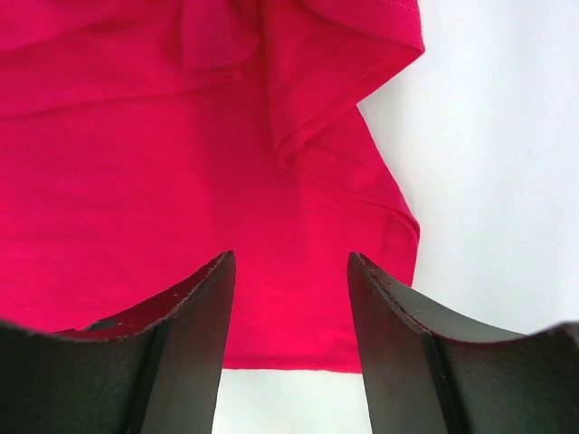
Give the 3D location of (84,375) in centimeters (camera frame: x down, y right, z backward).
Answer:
(2.2, -2.9, -4.9)

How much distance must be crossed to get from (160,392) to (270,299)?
0.17 meters

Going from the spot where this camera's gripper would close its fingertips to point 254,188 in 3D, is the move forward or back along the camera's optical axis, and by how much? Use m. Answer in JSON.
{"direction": "forward", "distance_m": 0.061}

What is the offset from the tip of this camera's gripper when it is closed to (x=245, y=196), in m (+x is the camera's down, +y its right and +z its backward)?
(-0.031, -0.027, -0.062)

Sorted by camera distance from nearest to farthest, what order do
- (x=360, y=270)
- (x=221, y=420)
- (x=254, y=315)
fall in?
(x=360, y=270), (x=254, y=315), (x=221, y=420)

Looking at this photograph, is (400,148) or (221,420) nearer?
(400,148)

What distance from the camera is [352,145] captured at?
200 mm

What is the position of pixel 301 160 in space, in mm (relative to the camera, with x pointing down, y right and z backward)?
(-34, 5, -203)

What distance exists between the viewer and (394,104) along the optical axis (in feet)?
0.67

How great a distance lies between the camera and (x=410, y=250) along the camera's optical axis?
0.22 meters

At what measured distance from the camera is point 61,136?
0.644 ft

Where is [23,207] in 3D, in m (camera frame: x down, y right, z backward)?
(-0.007, -0.160, -0.207)

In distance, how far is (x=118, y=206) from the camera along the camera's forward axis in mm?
210

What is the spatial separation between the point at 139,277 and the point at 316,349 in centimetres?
12.8

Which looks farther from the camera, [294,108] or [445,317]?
[294,108]

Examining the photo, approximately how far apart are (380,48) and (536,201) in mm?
144

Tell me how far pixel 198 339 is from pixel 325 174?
0.14 m

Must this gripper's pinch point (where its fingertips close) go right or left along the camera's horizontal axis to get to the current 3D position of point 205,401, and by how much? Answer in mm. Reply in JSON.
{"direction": "left", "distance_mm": 24}

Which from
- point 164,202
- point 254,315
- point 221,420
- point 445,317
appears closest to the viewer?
point 445,317

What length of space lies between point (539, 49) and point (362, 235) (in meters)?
0.15

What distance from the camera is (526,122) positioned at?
211 mm

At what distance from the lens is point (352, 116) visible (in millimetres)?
196

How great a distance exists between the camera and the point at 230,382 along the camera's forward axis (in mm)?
253

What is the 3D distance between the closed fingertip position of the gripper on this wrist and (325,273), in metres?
0.09

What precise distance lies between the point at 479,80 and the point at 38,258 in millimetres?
286

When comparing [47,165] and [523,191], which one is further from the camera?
[523,191]

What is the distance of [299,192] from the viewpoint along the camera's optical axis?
21.2cm
